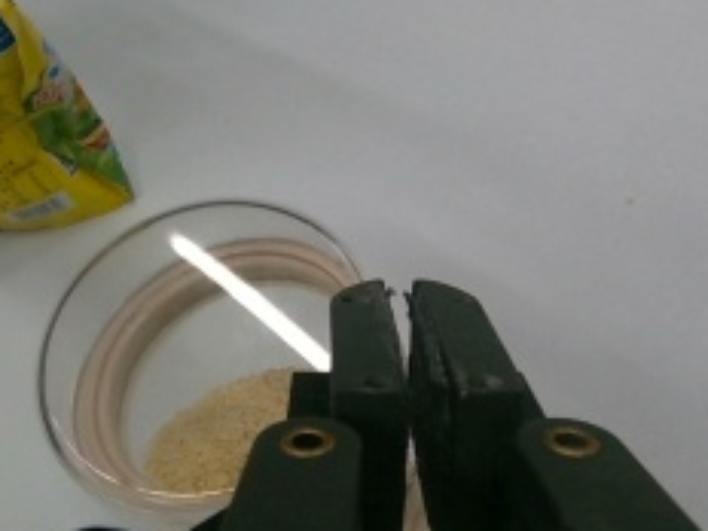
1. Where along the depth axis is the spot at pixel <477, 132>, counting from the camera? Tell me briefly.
Roughly 31.4cm from the viewpoint.
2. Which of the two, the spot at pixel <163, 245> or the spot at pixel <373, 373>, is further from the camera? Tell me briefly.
Looks like the spot at pixel <163, 245>.
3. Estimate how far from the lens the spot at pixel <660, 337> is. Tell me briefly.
The depth is 22.9cm.
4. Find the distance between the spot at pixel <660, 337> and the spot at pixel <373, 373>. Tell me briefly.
I'd say 18.1cm.
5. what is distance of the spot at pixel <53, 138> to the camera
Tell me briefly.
30.4cm or so.
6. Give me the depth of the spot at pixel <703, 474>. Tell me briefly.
Estimated at 19.8cm.
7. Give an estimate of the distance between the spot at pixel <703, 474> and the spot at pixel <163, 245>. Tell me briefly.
I get 24.3cm.
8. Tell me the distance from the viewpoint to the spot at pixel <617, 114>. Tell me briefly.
Maybe 30.0cm.
